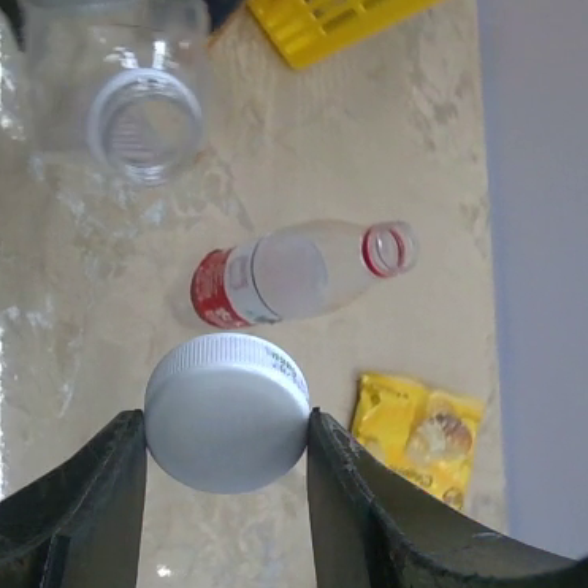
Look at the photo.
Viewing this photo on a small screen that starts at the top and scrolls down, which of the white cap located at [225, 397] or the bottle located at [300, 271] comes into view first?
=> the bottle
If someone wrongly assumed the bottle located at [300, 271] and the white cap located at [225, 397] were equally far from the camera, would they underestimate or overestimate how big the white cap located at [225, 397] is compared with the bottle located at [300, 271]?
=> overestimate
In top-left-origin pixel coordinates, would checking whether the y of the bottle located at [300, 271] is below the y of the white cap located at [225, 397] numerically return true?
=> yes
